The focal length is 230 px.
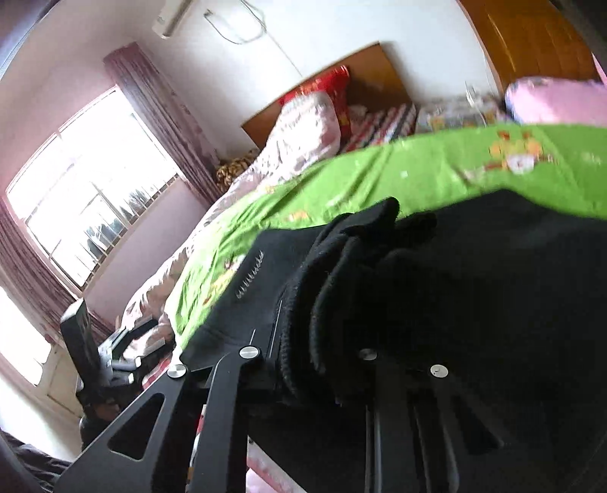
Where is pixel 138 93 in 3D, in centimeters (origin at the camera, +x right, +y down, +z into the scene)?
(-162.0, -154.1, 141.9)

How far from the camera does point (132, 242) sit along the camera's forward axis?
1.705m

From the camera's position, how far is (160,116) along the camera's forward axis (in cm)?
165.2

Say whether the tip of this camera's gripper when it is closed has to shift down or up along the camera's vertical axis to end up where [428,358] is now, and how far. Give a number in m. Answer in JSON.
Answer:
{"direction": "down", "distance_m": 0.029}

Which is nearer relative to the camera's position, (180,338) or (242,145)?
(180,338)

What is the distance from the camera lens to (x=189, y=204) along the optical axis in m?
2.075

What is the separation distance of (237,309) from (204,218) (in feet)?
3.982

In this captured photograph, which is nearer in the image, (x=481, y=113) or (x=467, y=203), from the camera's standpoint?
(x=467, y=203)

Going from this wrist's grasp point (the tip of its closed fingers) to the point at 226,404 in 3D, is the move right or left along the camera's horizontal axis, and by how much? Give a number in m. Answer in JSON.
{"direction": "left", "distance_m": 0.024}

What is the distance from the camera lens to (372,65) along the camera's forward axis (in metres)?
1.065

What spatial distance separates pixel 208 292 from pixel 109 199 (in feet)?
6.928

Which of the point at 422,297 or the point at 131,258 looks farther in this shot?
the point at 131,258

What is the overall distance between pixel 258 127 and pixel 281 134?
0.670 meters

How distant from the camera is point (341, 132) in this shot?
1144 mm

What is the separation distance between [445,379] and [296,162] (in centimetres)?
114.0

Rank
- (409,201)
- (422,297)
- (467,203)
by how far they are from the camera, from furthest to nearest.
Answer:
(409,201)
(467,203)
(422,297)

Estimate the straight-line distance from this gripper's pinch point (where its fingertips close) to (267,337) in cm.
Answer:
3.9

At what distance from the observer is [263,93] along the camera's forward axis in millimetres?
1613

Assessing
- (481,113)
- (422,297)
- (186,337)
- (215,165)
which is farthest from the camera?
(215,165)

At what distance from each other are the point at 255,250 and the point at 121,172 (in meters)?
2.356

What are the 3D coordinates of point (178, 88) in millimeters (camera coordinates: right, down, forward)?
(-1374, -1774, 1784)

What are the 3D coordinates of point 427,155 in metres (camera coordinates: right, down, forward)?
(0.210, -0.166, 0.337)

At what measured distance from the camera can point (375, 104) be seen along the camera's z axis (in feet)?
4.224

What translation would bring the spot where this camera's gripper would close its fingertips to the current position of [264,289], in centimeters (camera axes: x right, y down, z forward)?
(-4.4, 0.3, 11.2)

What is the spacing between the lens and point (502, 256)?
13.7 cm

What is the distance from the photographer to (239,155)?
7.570 ft

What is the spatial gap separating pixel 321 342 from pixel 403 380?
0.033 meters
